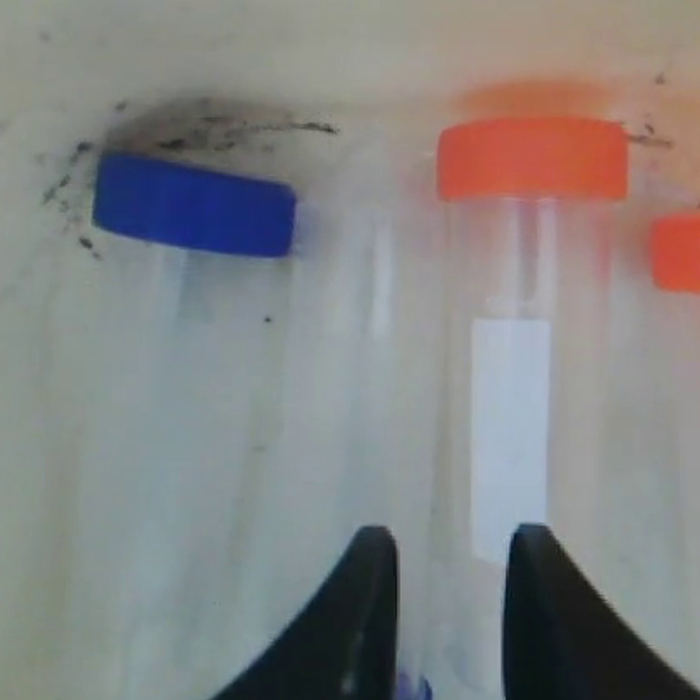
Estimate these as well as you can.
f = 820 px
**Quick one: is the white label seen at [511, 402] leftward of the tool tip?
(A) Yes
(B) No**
B

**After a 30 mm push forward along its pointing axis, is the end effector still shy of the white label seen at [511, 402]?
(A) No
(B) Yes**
B

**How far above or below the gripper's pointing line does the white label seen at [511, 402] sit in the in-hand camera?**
up: 6 mm

